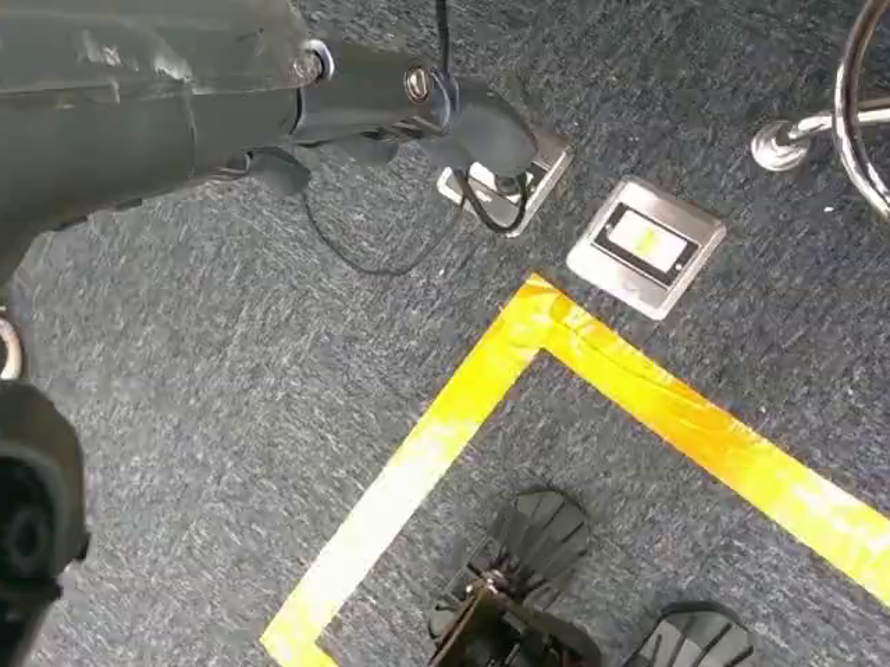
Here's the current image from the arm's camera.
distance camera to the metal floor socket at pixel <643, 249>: 62.6 cm
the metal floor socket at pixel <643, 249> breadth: 11.8 cm
